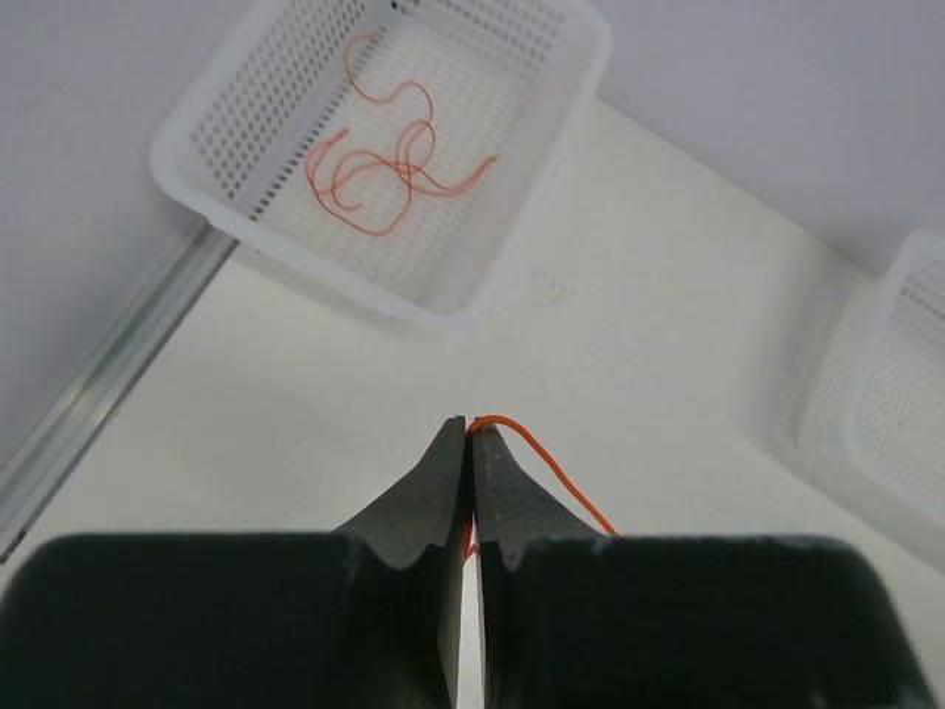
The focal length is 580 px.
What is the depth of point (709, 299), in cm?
60.3
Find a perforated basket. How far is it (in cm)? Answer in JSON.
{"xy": [510, 70], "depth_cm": 59.1}
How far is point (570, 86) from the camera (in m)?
0.52
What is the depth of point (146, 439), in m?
0.45
